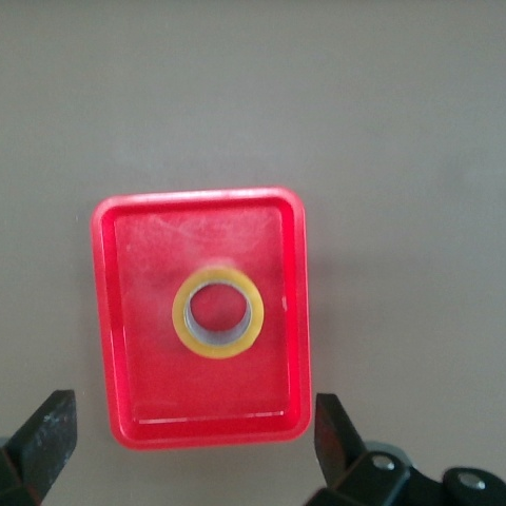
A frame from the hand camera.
1. the tray near (123, 317) how wide
26.5 centimeters
2. Depth reading at the tray near (123, 317)?
54.7 centimeters
3. Estimate the distance from the camera to the tape near (217, 313).
54.9 centimeters
4. Let me check the distance from the tray near (123, 317) to the tape near (217, 313).
12.6 centimeters
